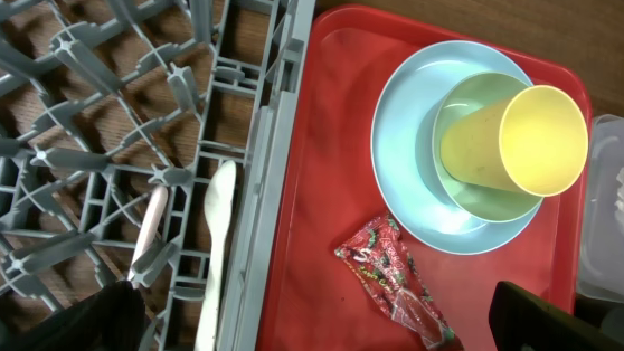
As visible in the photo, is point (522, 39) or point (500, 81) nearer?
point (500, 81)

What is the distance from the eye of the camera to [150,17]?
27.1 centimetres

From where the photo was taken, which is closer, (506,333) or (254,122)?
(506,333)

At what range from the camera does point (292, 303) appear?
0.29m

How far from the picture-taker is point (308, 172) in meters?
0.29

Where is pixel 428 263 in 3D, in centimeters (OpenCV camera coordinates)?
(10.3, 7.7, 31.9)

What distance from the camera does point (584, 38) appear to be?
372 millimetres

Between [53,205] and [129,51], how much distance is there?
0.12 m

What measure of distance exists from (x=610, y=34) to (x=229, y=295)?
1.517ft

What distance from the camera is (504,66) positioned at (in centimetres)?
32.2

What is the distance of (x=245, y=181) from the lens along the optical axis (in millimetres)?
253

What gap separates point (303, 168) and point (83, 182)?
0.16 m

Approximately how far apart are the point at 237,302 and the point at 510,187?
19.5cm

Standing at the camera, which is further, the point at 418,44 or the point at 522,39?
the point at 522,39

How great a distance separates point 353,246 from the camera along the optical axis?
30.0cm

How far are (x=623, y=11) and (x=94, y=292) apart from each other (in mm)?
573

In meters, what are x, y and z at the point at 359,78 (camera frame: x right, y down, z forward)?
(0.041, -0.082, 0.307)

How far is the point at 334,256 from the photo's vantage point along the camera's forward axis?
11.76 inches

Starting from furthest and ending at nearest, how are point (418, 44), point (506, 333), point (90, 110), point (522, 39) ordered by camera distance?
point (522, 39) → point (418, 44) → point (90, 110) → point (506, 333)

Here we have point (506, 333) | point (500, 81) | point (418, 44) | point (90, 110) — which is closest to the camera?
point (506, 333)

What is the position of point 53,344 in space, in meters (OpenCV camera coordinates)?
(-0.047, 0.031, 0.066)

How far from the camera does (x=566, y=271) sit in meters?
0.35

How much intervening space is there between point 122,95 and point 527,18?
37.6 cm
